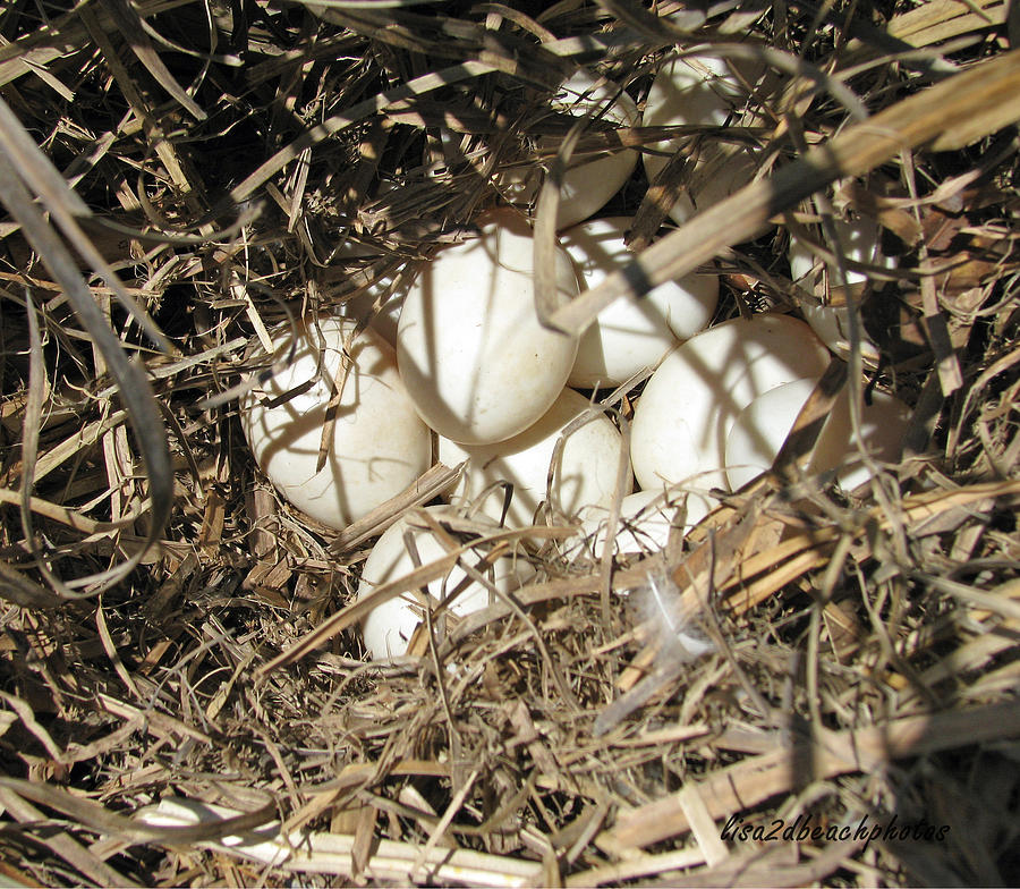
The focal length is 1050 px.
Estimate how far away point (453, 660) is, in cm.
25.6
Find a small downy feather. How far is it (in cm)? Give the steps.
Pixel: (670, 620)
Endpoints: (648, 573), (694, 660)
Span in pixels = sqrt((694 - 648)**2 + (660 - 573)**2) = 98 px
Actual span ~ 2.2 cm
Distance = focal length * actual span / span in pixels = 1050 * 2.2 / 98 = 23.6 cm
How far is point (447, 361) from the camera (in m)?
0.287
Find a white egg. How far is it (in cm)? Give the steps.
Pixel: (483, 336)
Endpoints: (469, 442), (503, 211)
Span in pixels = sqrt((503 - 469)**2 + (442 - 211)**2) = 233 px
Actual span ~ 6.5 cm
Distance = focal length * actual span / span in pixels = 1050 * 6.5 / 233 = 29.3 cm
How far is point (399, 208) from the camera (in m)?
0.288
